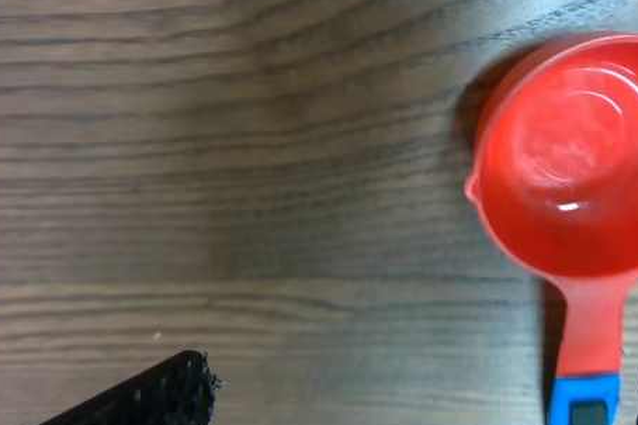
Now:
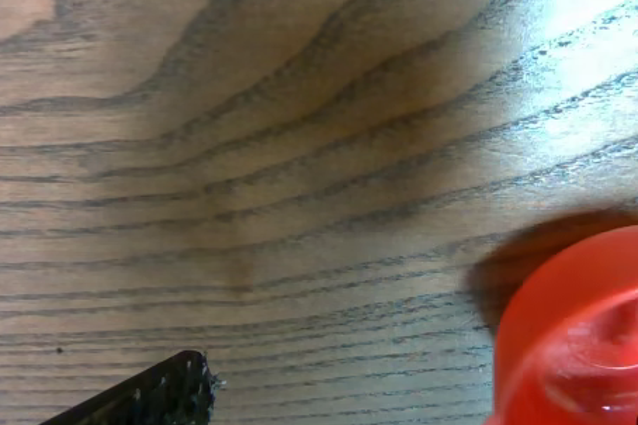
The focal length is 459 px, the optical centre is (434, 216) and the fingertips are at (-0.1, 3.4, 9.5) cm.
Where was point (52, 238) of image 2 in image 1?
[134, 91]
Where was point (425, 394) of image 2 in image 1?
[426, 223]
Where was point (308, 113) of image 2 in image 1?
out of view
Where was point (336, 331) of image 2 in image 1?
[355, 169]
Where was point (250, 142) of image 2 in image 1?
[292, 6]
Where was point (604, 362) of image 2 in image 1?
[562, 174]
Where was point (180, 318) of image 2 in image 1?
[233, 160]
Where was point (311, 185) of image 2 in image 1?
[338, 42]
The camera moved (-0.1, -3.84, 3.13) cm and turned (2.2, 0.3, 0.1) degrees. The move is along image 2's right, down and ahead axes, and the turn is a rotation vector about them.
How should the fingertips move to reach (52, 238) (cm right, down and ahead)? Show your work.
Same point in image 1: (134, 91)
Lens distortion: small
With the camera's turn undone = (134, 91) rotated by (-2.2, -0.3, -0.1) degrees = (133, 110)
Parallax in y = 110 - 238 = -128 px
Pixels from centre = 110 - 216 = -106 px
Depth = (focal length * move down - pixels from centre * move ahead) / parallax = (459 * (-3.84) - (-106) * 3.13) / (-128) = (-1762.56 - (-331.78)) / (-128) = -1430.78 / (-128) = 11.2 cm
Right of the camera ~ -9.5 cm
Down from the camera ~ 0.5 cm
From the fingertips = (right, down, depth) - fingertips = (-9.5, 0.5, 11.2) - (-0.1, 3.4, 9.5) = (-9.4, -2.9, 1.7) cm
Would closing now pinch that exact spot? no
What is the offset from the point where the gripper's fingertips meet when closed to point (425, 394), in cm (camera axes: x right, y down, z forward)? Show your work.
Same point in image 1: (426, 223)
Lens distortion: small
With the camera's turn undone = (426, 223) rotated by (-2.2, -0.3, -0.1) degrees = (424, 241)
Parallax in y = 241 - 394 = -153 px
Pixels from centre = 241 - 216 = 25 px
Depth = (focal length * move down - pixels from centre * move ahead) / parallax = (459 * (-3.84) - 25 * 3.13) / (-153) = (-1762.56 - 78.25) / (-153) = -1840.81 / (-153) = 12.0 cm
Right of the camera = (x - centre x) * depth / focal length = (425 - 434) * 12.0 / 459 = -0.2 cm
Down from the camera = (y - centre y) * depth / focal length = (394 - 216) * 12.0 / 459 = 4.7 cm
From the fingertips = (right, down, depth) - fingertips = (-0.2, 4.7, 12.0) - (-0.1, 3.4, 9.5) = (-0.1, 1.3, 2.5) cm
Would closing now pinch that exact spot? no
